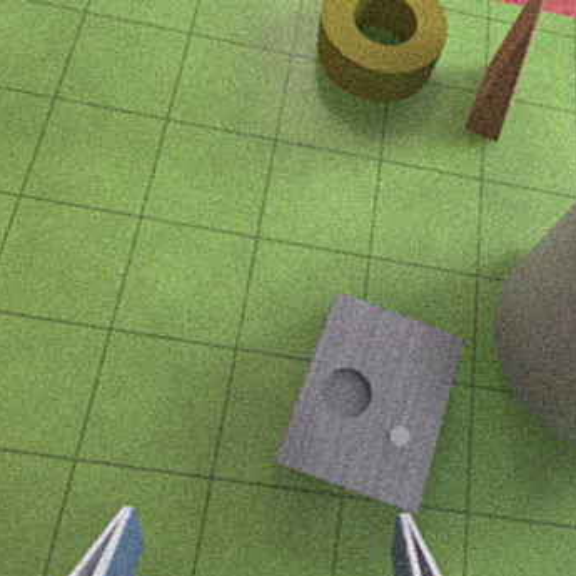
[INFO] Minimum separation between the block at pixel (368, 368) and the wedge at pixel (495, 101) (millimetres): 113
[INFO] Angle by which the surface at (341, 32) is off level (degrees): 0
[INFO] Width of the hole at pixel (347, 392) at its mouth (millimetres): 19
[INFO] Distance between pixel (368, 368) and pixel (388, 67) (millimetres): 142
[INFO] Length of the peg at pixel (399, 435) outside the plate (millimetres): 6
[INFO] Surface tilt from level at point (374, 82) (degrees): 90
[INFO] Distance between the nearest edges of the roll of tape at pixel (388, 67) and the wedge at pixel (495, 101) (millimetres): 26
